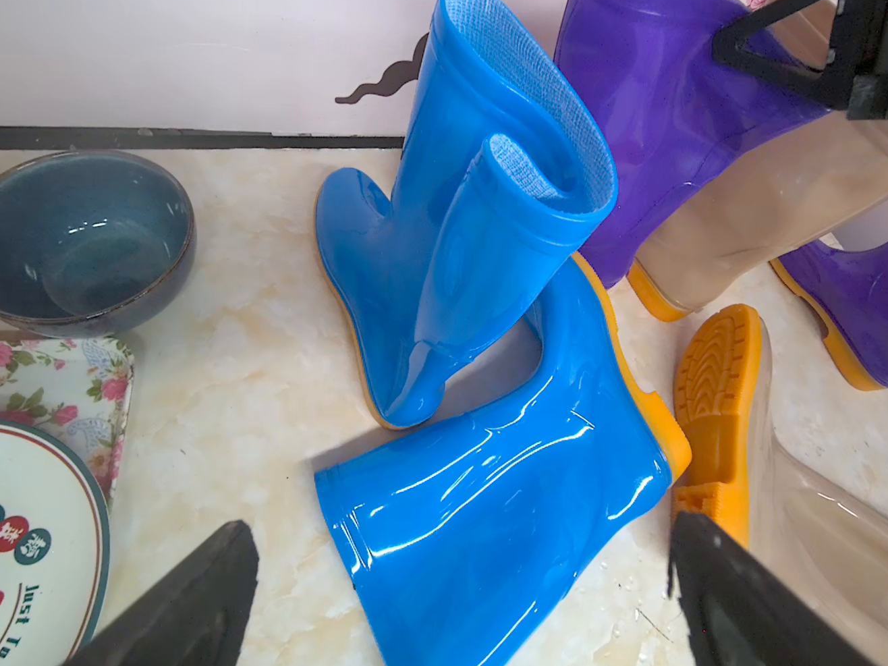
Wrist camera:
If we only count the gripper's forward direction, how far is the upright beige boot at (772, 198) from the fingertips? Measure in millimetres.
290mm
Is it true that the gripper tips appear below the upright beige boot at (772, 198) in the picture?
yes
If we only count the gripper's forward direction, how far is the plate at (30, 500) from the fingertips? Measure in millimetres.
134mm
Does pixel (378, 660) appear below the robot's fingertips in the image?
yes
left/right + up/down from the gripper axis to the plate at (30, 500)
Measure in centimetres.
26.6cm left, 14.8cm down
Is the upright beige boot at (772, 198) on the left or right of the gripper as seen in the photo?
right
